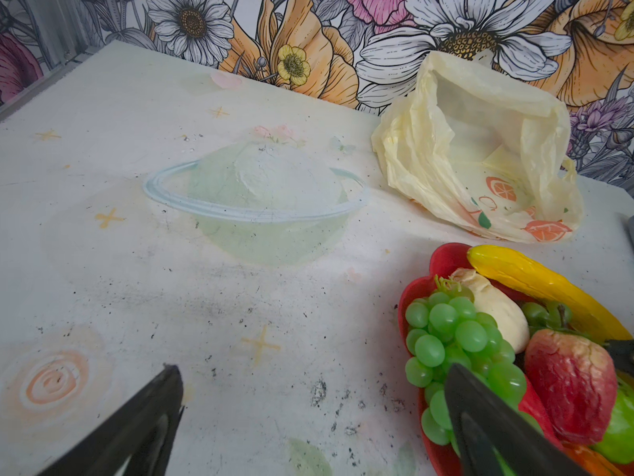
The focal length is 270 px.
**What is the depth value of the point at (169,92), in metres? A rough figure will do.**
0.39

**i need the depth for the point at (295,418)
Give it in metres. A rough figure will do.**
0.21

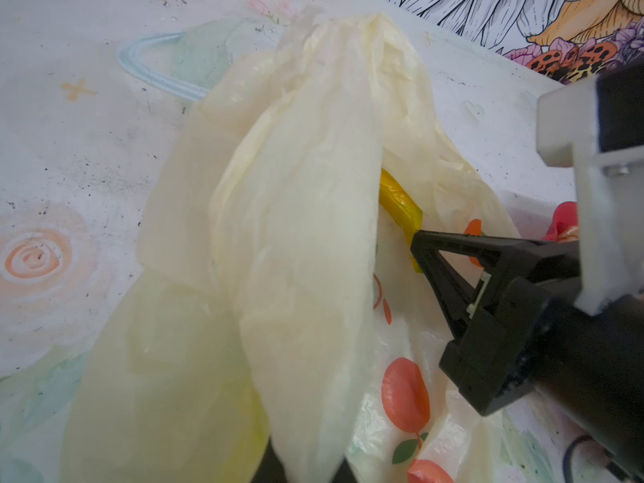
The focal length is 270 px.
**What is the depth value of the point at (98,105), in metres? A rough figure will do.**
0.20

**i need the depth for the point at (45,391)
Give it in metres. A rough figure will do.**
0.14

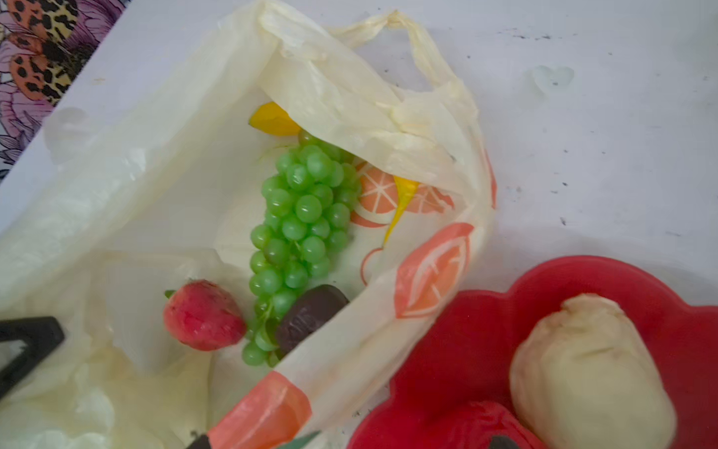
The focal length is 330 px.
**What is the depth value of the point at (230,254), in metres? A rough figure will do.**
0.29

**i need the depth for the point at (262,289)
Give it in metres. A rough figure will do.**
0.24

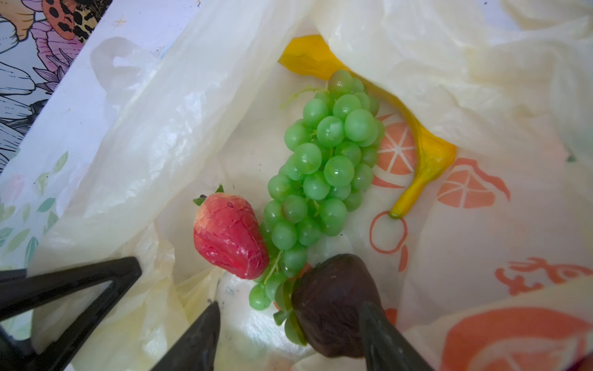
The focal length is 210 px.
**What is the depth value of the point at (46,22), in metres? A rough figure will do.**
0.33

**i need the depth for the point at (413,97)
Give it in metres. A rough figure will do.**
0.11

